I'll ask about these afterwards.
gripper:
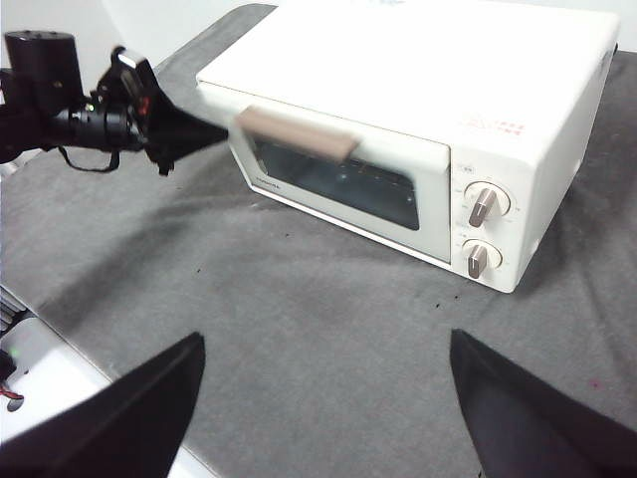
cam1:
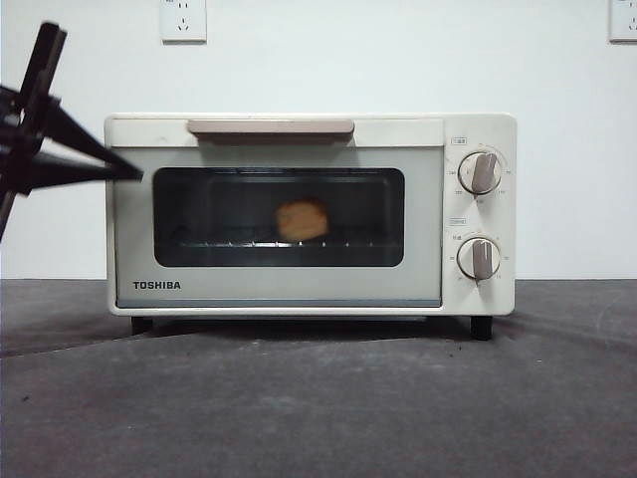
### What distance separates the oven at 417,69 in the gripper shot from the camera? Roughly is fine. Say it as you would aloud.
Forty-one centimetres

